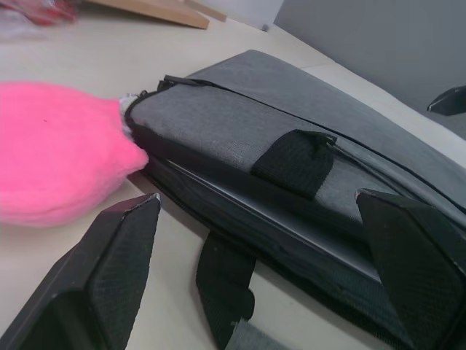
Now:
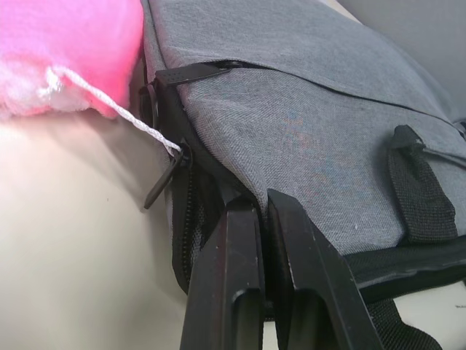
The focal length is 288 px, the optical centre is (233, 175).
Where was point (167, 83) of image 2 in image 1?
moved
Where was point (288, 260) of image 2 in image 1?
on the gripper
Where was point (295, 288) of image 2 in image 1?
on the gripper
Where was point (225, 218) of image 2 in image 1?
on the gripper
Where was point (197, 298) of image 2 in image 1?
on the gripper
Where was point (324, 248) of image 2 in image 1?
on the gripper
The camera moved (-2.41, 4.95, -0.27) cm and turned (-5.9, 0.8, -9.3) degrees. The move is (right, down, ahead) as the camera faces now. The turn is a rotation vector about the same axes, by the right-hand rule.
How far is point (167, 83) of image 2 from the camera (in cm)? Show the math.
In image 1: it moved, so can't triangulate
Depth by eye ≈ 11.9 cm
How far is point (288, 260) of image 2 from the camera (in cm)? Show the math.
In image 1: it moves with the camera, so can't triangulate
Depth by eye ≈ 6.2 cm
